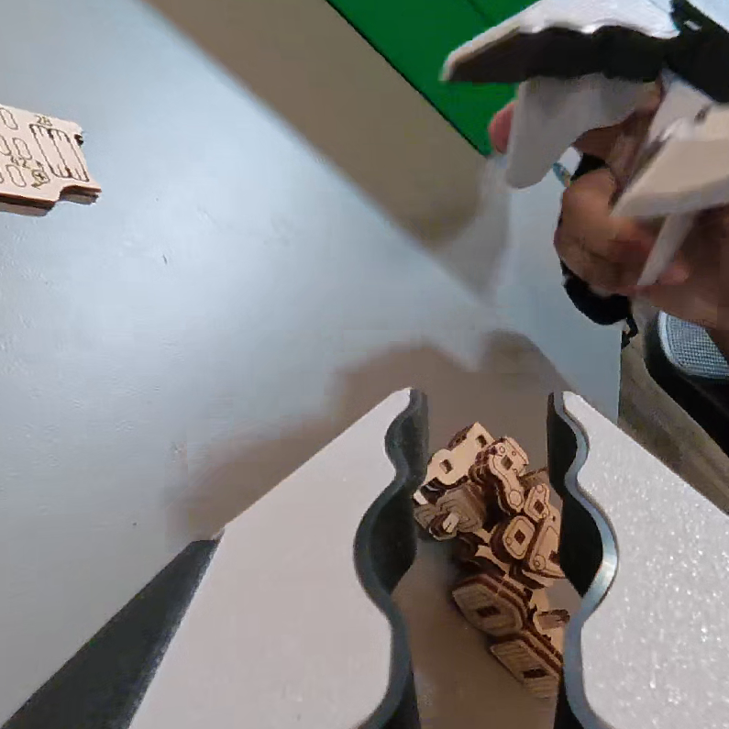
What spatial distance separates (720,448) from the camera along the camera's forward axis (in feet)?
1.236

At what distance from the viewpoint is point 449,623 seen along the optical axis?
0.192 m

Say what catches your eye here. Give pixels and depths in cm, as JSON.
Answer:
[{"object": "wooden model", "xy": [506, 545], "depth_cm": 18.7}, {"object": "small wooden card", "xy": [1, 160], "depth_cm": 19.3}]

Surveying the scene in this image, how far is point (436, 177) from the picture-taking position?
0.362 meters

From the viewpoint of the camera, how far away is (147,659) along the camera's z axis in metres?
0.079

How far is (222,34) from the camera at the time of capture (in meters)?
0.306

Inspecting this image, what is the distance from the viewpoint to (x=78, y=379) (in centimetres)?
17.0
